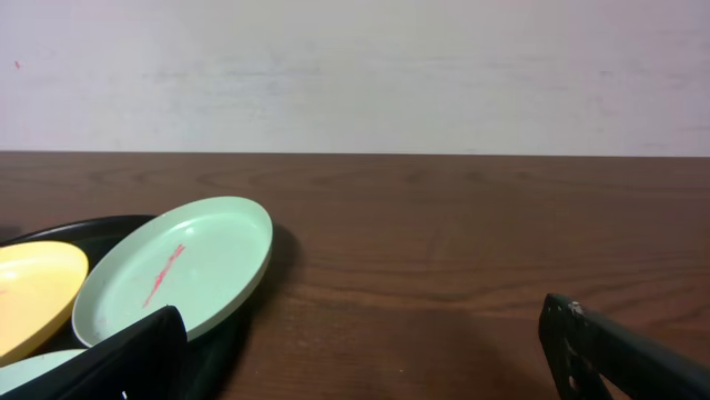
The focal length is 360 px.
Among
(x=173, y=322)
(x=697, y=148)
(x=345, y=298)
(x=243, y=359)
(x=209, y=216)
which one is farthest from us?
(x=697, y=148)

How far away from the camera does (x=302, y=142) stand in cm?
61.8

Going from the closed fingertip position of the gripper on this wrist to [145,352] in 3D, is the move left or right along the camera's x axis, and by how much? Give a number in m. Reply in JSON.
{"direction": "left", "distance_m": 0.045}

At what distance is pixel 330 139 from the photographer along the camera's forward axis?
0.609 metres

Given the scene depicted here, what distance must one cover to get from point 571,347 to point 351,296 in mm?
265

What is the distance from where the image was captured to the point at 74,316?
0.988 ft

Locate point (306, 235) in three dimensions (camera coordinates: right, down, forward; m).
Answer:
(-0.053, 0.043, 0.422)

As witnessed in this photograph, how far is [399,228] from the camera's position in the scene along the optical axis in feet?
1.395

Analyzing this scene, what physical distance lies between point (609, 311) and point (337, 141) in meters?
0.435

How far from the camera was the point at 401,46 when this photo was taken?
1.708 ft

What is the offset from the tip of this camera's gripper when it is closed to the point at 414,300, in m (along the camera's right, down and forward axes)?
(0.057, 0.058, 0.232)

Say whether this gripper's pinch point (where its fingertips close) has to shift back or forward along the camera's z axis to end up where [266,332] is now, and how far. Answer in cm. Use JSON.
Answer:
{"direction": "forward", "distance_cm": 20.9}

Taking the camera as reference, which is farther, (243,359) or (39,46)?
(39,46)

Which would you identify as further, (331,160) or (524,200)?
(331,160)

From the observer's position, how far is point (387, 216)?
17.73 inches

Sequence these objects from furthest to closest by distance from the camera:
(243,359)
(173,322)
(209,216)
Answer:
(209,216) → (243,359) → (173,322)

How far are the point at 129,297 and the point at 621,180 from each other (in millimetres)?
622

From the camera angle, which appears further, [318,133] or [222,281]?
[318,133]

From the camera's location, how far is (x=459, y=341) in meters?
0.287

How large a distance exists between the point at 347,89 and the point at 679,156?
52.5 centimetres

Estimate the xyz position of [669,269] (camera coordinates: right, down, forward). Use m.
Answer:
(0.309, 0.069, 0.347)

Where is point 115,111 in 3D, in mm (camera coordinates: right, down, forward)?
(-425, -156, 643)

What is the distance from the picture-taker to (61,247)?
1.264 ft

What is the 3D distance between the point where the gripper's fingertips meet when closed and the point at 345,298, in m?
0.245

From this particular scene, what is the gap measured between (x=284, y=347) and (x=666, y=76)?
615 millimetres

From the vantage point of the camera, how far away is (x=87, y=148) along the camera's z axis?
0.693 meters

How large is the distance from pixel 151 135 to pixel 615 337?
735 millimetres
